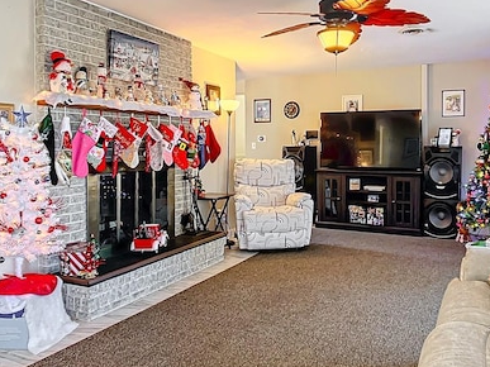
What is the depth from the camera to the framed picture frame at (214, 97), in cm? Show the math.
Edges: (216, 85), (217, 115)
Real size across the line of sight: about 36.6 cm
Apparent size = sqrt((217 - 216)^2 + (115 - 85)^2) = 30 px
Focal length: about 480 px
Distance = focal length * real size / apparent size = 480 * 36.6 / 30 = 585.6 cm
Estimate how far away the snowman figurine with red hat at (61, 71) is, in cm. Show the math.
Edges: (60, 50), (60, 93)
Real size across the line of sight: about 31.6 cm
Apparent size = 93 - 50 = 43 px
Distance = focal length * real size / apparent size = 480 * 31.6 / 43 = 352.7 cm
